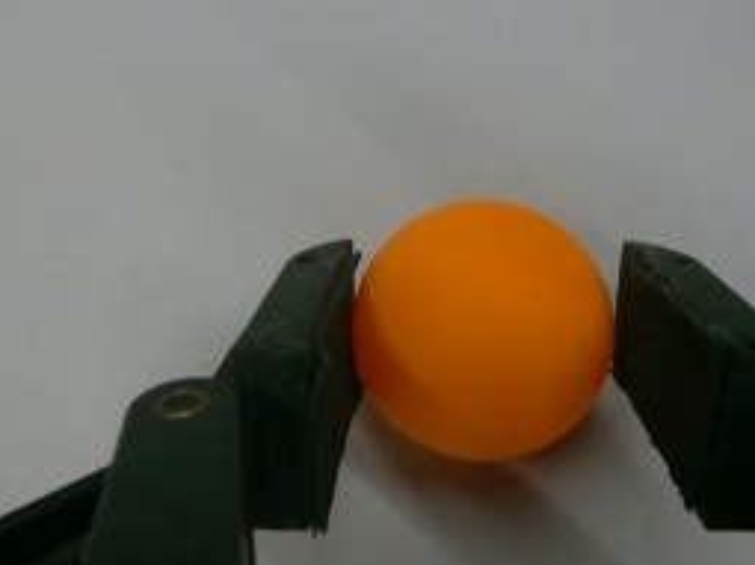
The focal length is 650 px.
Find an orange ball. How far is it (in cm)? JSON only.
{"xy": [484, 312], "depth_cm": 8.0}
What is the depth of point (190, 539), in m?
0.048
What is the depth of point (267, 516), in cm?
7.1
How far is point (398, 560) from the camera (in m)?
0.106
